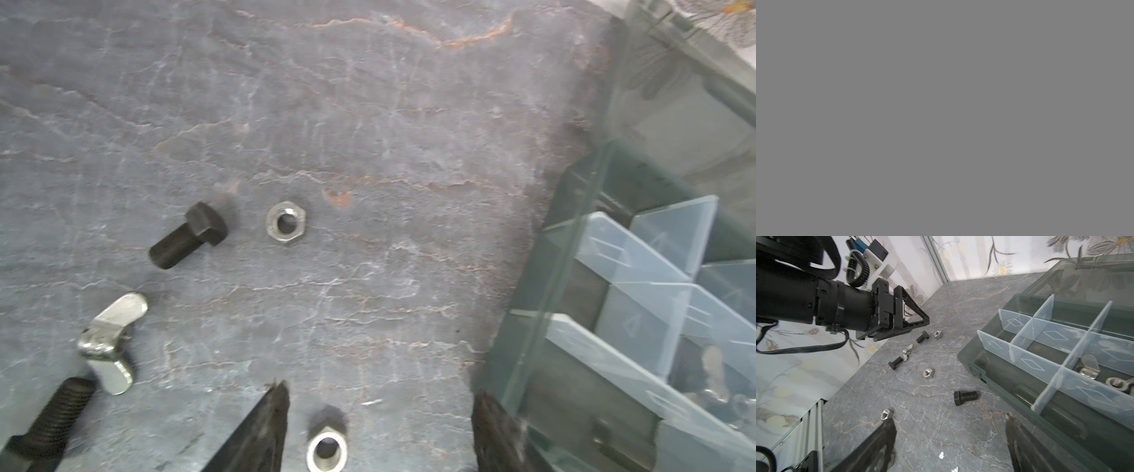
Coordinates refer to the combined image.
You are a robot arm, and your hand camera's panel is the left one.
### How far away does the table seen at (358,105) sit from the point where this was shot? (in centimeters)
22.8 centimeters

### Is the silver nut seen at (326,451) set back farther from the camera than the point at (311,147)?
No

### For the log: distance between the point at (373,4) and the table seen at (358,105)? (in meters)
0.087 meters

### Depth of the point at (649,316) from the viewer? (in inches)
7.7 inches

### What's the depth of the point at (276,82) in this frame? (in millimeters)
220 millimeters

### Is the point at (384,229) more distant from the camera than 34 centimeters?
No

